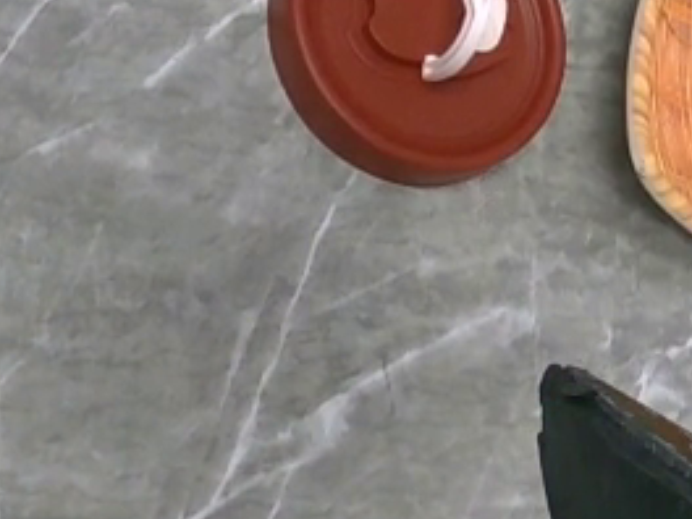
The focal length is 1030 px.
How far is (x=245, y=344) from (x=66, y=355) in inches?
2.37

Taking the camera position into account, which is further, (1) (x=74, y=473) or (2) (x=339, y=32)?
(2) (x=339, y=32)

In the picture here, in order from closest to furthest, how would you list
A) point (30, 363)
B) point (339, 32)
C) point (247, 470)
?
point (30, 363)
point (247, 470)
point (339, 32)

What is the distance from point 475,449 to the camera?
1.236 ft

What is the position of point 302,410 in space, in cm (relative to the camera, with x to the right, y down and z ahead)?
(-1.5, 5.2, 35.3)

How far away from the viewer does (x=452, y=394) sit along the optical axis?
37.7 centimetres

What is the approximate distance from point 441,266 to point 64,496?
0.517 feet

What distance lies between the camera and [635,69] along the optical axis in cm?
38.6

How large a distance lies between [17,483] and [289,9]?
0.598 feet

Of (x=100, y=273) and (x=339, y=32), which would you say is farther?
(x=339, y=32)

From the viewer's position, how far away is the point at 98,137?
1.112 ft

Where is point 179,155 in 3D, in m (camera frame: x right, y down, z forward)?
(-0.057, -0.035, 0.349)

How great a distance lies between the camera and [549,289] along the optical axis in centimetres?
40.0

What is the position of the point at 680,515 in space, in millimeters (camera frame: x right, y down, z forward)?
(31, 24, 98)

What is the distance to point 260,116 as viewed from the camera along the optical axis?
36.4cm

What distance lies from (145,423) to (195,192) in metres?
0.080

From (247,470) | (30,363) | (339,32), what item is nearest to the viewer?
(30,363)

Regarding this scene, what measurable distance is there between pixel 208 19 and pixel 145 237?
8.2 centimetres

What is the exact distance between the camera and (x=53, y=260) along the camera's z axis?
0.327m

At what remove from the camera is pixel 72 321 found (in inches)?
12.85

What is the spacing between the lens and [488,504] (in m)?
0.375

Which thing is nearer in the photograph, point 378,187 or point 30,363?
point 30,363

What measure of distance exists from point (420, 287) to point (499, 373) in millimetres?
45
